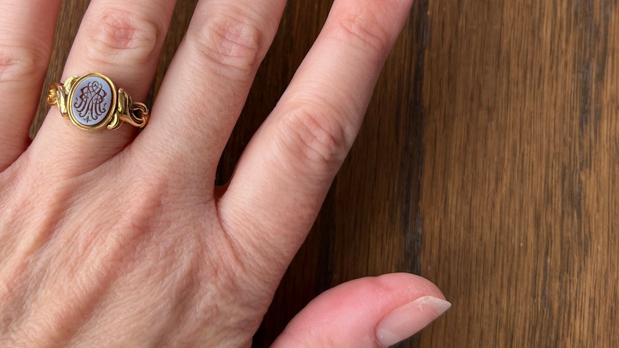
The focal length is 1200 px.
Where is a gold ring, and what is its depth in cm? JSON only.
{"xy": [96, 102], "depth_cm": 23.8}
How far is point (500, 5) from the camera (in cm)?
26.3
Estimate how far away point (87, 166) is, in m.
0.239
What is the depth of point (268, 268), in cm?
23.5
